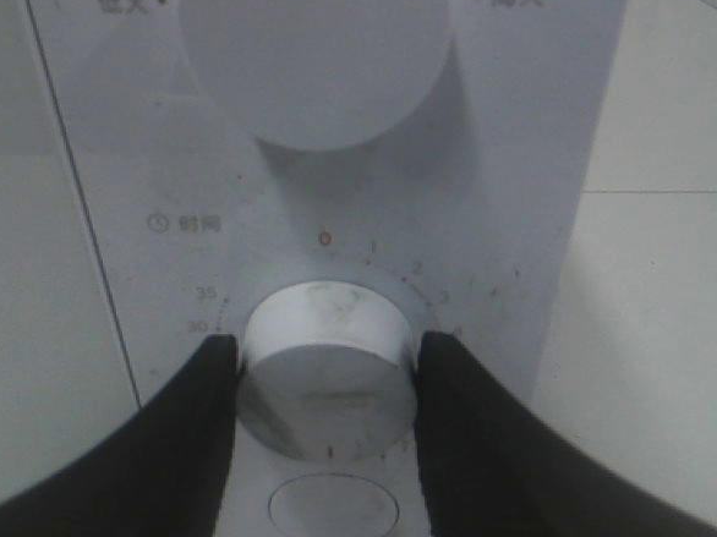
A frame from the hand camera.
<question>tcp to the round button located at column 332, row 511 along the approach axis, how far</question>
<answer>27 millimetres.</answer>
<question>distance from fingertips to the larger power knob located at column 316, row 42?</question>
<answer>66 millimetres.</answer>
